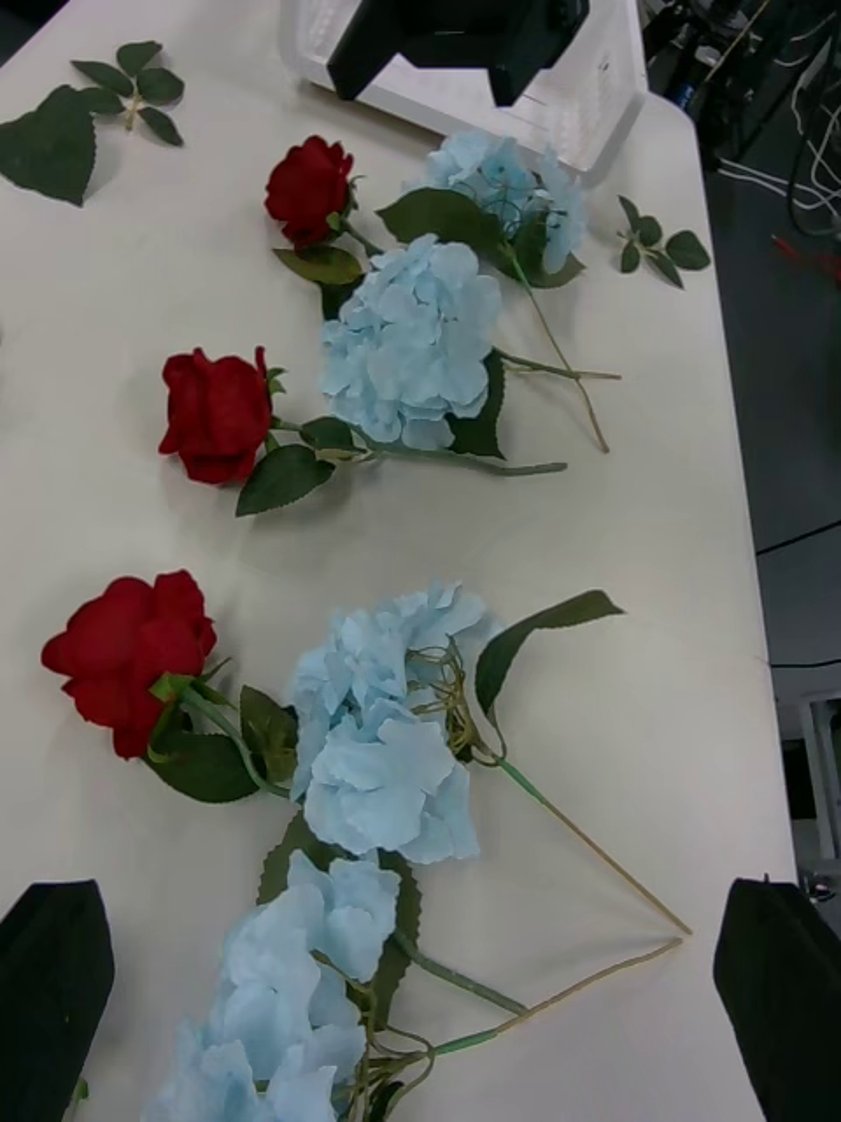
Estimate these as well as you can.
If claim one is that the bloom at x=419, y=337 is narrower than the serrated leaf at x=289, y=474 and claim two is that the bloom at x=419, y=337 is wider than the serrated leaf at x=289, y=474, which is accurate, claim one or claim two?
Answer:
claim two
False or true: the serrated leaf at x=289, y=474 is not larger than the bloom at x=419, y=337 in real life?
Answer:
true
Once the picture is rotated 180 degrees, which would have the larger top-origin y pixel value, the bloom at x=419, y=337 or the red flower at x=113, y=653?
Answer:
the bloom
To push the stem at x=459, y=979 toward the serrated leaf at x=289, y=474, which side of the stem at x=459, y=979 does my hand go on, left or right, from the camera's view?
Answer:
right
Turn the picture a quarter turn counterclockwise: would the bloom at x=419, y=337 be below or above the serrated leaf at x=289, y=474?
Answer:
above
